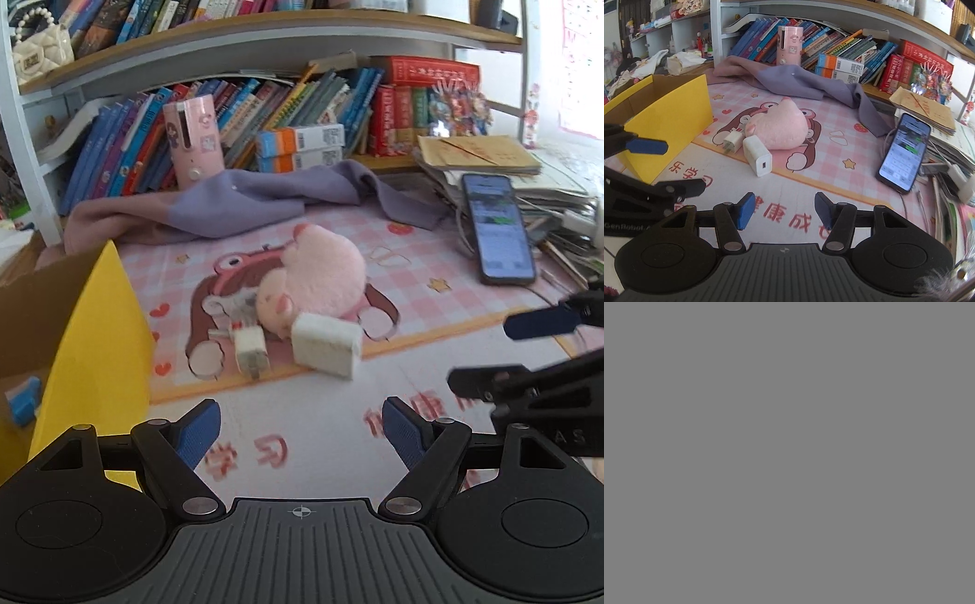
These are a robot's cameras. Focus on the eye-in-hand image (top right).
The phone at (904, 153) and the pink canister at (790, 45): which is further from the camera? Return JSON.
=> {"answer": "pink canister"}
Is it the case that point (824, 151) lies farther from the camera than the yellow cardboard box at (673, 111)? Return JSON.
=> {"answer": true}
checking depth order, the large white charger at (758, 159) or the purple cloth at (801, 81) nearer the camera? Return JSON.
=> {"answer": "large white charger"}
